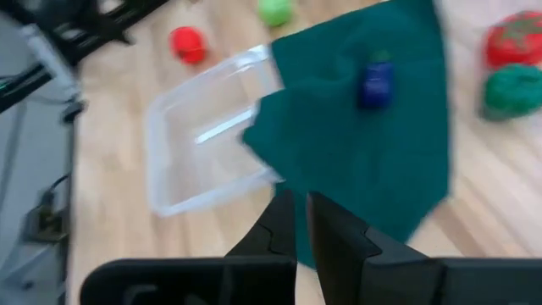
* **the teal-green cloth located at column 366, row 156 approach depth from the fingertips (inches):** 7.2
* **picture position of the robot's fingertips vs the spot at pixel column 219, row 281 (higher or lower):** higher
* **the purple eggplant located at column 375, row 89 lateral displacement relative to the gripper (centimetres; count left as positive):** -10.3
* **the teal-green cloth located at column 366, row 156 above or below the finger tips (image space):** above
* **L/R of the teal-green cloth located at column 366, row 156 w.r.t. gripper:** right
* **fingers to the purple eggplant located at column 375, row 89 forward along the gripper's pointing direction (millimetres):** 205
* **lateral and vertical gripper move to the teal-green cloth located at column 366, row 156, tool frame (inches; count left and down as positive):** -3.7, 2.0
